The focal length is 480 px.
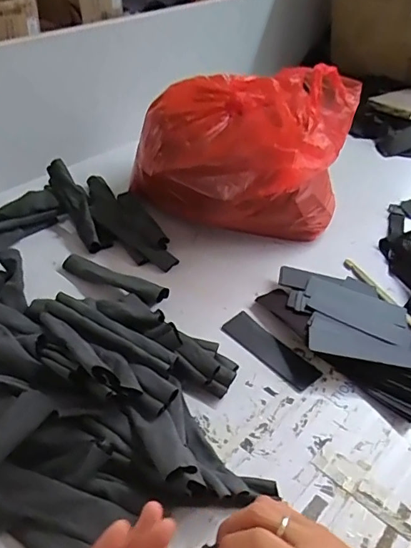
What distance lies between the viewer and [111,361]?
562 mm

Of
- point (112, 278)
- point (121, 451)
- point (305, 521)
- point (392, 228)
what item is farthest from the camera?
point (392, 228)

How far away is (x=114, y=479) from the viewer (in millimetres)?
490

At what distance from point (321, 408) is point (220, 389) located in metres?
0.132

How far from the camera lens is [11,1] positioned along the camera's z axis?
193.5 cm

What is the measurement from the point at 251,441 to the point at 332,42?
1215 mm

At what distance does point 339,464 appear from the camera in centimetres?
55.0

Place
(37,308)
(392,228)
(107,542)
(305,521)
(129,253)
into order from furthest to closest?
1. (392,228)
2. (129,253)
3. (37,308)
4. (305,521)
5. (107,542)

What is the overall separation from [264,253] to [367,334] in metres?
0.246

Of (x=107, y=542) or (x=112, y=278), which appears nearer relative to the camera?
(x=107, y=542)

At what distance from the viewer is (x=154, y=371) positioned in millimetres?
559

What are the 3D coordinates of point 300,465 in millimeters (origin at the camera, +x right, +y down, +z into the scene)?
(110, 221, 544)

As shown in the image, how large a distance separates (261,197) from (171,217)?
0.186m

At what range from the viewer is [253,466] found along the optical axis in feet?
1.757

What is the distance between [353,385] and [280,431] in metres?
0.126

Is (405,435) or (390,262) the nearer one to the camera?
(405,435)

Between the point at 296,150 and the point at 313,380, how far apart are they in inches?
12.99

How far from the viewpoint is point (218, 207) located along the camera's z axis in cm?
77.6

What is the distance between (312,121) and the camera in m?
0.764

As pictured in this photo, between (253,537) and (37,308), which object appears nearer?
(253,537)

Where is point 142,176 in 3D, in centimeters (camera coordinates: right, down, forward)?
(-10.7, -16.8, 83.8)

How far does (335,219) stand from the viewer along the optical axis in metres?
0.947

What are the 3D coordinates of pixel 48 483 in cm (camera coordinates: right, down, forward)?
(-15.6, 20.8, 46.9)
